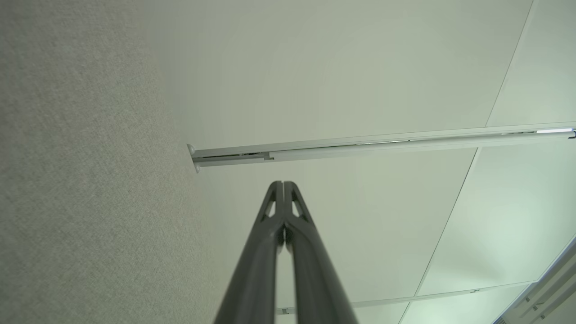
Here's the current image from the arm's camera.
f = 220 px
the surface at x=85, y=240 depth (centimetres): 17
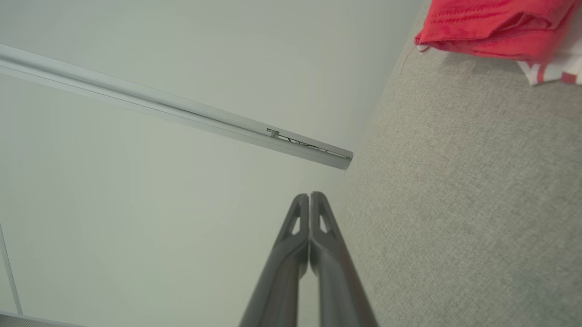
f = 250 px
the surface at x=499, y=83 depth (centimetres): 17
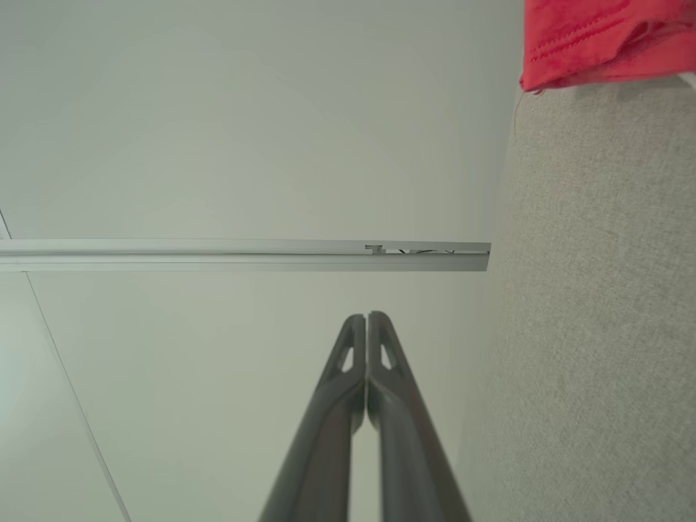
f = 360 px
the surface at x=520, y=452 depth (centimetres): 26
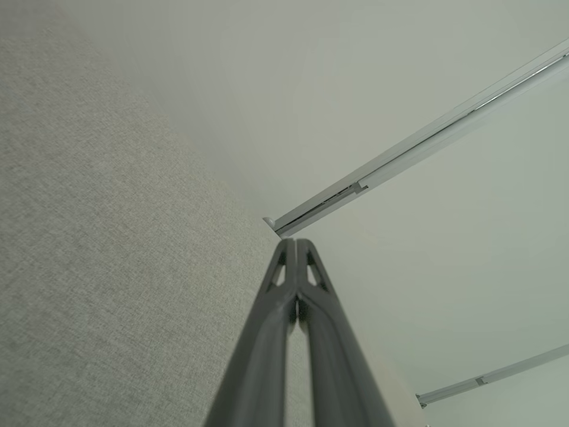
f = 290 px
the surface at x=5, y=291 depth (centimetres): 15
